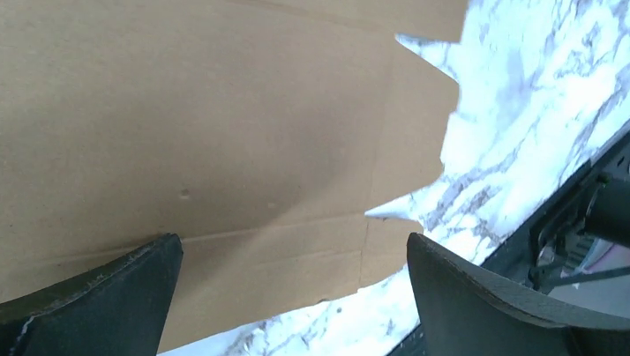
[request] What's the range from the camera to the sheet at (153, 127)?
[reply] 13.5 centimetres
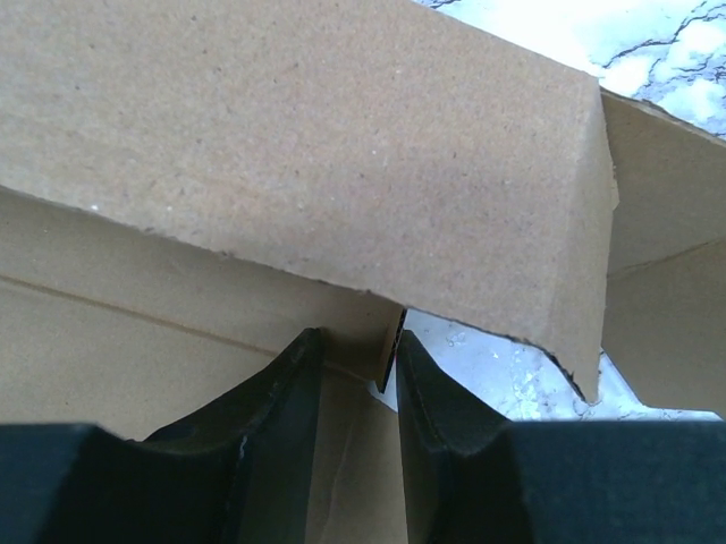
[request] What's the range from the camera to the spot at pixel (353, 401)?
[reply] 15.5 centimetres
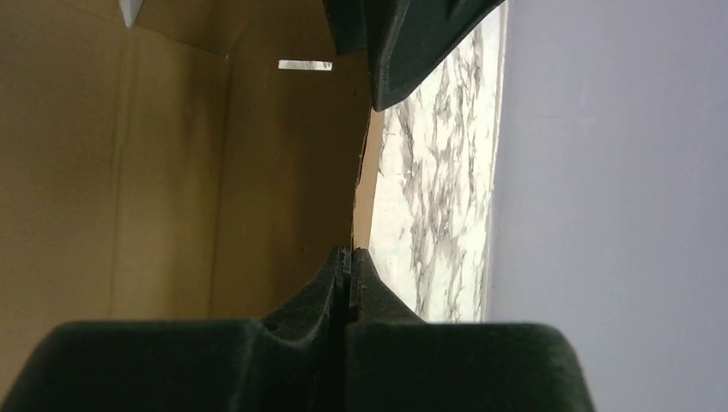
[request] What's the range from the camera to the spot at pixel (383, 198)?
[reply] 33.7 centimetres
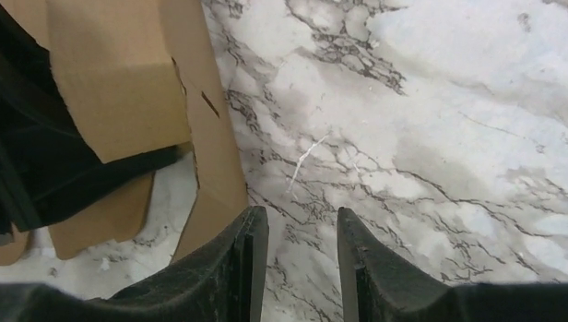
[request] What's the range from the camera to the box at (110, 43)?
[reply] 16.8 centimetres
